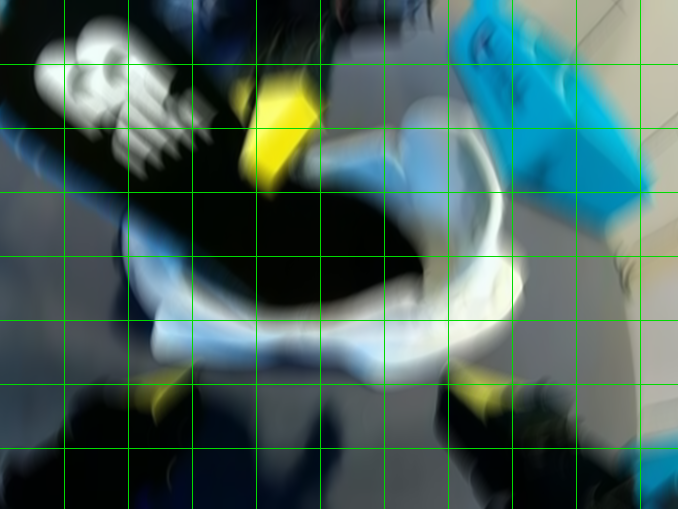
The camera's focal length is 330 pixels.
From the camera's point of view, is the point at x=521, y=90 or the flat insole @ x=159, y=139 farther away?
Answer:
the point at x=521, y=90
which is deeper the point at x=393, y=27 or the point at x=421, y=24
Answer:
the point at x=421, y=24
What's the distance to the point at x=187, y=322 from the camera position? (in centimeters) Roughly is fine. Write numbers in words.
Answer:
fourteen centimetres
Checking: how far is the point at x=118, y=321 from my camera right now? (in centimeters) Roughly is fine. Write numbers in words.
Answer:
eighteen centimetres
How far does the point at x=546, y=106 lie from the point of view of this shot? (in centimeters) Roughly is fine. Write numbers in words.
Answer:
thirty-two centimetres
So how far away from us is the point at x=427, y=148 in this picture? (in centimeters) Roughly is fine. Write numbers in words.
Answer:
fourteen centimetres
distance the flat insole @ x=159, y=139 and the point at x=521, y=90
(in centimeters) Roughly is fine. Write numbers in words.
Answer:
forty-five centimetres
